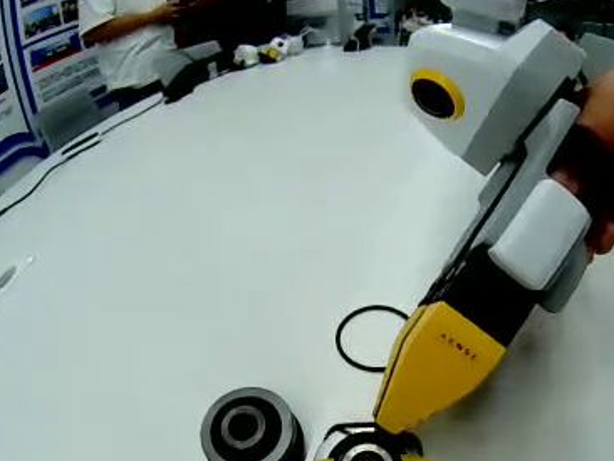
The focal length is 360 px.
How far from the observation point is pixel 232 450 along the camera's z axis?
120 millimetres

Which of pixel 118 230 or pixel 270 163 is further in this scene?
pixel 270 163

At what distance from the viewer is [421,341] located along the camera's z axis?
0.100 m

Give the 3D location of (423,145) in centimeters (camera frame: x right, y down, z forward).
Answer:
(12.8, -10.1, 38.4)

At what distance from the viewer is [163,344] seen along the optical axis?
0.198 metres

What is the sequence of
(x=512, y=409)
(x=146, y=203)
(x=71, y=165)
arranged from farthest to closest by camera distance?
(x=71, y=165) > (x=146, y=203) > (x=512, y=409)

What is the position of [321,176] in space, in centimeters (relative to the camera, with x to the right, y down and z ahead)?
(1.3, -5.2, 34.1)

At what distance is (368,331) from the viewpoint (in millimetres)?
183

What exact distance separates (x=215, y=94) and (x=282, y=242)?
70.3 cm

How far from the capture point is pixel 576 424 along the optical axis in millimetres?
112

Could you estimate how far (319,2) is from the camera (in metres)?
2.793

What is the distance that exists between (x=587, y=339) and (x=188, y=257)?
28.1 cm

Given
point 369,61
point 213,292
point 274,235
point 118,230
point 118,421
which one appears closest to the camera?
point 118,421

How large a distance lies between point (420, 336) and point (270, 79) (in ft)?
2.926

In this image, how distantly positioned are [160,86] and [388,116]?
1.184 meters

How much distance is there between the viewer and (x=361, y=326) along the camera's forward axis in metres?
0.187

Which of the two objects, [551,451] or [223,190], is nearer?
[551,451]

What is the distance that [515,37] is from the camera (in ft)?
0.360

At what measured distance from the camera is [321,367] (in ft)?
0.554

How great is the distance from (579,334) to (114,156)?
684mm

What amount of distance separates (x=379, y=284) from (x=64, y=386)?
0.726 feet

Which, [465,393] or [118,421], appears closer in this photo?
[465,393]

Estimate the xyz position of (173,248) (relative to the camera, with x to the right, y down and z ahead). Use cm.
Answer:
(-11.1, 1.2, 28.0)
